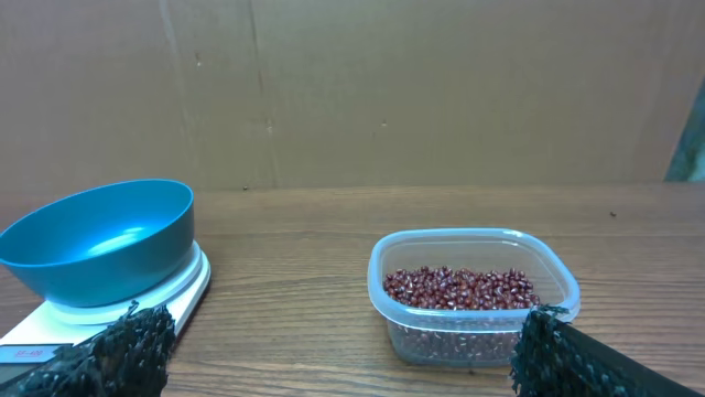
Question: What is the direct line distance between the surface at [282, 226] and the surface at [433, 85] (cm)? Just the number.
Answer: 31.5

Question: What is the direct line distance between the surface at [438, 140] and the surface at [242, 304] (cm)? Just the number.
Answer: 39.4

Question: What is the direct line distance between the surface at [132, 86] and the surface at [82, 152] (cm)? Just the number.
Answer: 17.9

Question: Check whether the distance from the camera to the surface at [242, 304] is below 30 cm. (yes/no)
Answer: No

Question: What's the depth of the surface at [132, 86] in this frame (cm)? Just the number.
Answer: 59.0

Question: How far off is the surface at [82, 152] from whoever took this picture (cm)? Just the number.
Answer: 65.4

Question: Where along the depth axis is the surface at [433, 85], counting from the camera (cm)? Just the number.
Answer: 55.2

